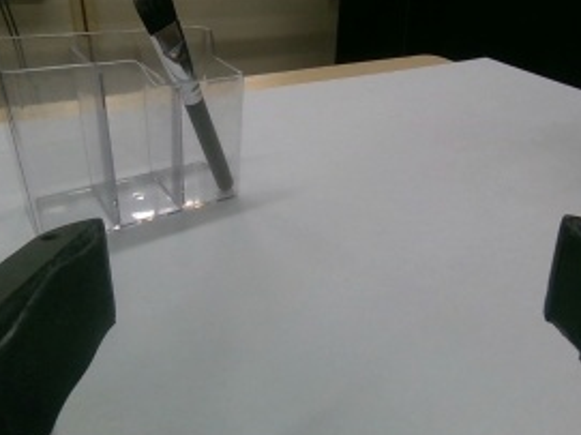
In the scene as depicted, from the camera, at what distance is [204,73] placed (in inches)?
11.66

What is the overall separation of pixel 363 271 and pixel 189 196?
0.118 m

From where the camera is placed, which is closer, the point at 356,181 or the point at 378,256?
the point at 378,256

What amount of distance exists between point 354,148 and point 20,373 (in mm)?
361

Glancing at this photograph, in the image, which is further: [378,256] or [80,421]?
[378,256]

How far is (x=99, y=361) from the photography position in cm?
20.1

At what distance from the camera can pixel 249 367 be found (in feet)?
0.677

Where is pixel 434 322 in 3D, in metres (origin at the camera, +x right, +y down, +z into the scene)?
(0.073, 0.054, 0.240)

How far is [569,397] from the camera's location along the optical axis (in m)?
0.209

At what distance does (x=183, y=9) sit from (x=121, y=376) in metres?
1.549

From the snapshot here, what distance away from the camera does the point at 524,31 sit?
1169 mm

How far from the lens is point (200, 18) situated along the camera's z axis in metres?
1.567

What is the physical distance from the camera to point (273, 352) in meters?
0.214

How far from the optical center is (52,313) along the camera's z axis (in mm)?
66

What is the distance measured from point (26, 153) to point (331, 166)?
219 mm

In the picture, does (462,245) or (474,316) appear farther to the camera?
(462,245)

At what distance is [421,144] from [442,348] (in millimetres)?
238

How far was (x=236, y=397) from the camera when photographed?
0.194 metres

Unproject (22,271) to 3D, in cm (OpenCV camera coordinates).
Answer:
(-3.8, 0.8, 6.5)

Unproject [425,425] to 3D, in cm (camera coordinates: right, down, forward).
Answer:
(5.5, 8.5, 19.2)

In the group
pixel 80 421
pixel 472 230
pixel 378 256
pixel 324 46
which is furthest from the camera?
pixel 324 46

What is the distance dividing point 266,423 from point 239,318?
57 millimetres

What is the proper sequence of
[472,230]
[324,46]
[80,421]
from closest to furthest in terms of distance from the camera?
1. [80,421]
2. [472,230]
3. [324,46]
